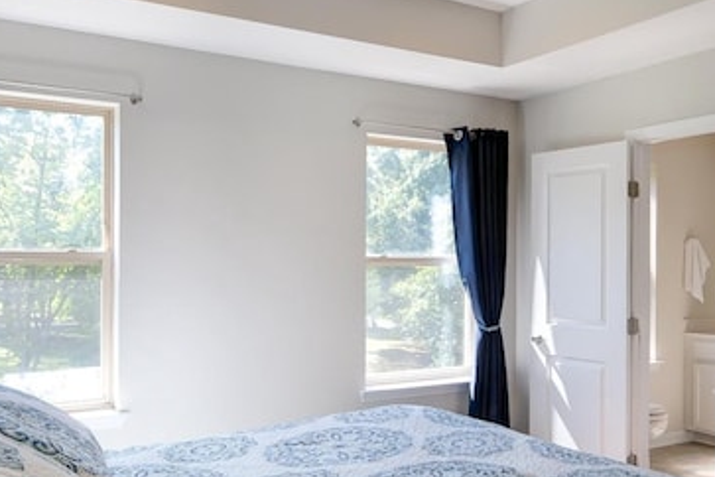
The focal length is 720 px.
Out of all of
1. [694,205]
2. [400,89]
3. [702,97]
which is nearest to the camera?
[702,97]

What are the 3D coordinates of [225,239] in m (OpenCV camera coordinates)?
(-0.67, 0.01, 3.80)

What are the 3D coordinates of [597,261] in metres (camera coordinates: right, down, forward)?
(1.36, 0.13, 3.94)

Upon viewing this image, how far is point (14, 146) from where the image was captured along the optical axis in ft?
11.4

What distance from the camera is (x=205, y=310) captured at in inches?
147

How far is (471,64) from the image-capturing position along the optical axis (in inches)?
152

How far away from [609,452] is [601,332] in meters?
0.66

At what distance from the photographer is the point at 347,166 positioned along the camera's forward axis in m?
4.14

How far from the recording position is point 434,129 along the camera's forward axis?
441 cm

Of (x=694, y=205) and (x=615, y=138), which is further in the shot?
(x=694, y=205)

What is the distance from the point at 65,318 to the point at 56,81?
1092mm

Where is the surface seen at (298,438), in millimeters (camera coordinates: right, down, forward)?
(-202, 700, 2522)

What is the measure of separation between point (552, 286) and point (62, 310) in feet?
8.74

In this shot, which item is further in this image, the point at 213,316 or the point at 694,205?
the point at 694,205

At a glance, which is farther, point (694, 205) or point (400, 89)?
point (694, 205)

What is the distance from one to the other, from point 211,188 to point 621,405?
2454mm

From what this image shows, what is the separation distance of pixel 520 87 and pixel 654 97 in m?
0.86

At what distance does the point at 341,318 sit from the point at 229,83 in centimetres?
139

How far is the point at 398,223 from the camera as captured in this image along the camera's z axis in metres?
4.42

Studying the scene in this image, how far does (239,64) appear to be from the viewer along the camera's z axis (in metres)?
3.87

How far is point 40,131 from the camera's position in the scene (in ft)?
11.6

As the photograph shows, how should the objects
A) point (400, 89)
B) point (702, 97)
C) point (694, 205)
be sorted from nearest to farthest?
point (702, 97) < point (400, 89) < point (694, 205)

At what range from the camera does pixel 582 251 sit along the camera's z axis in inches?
160
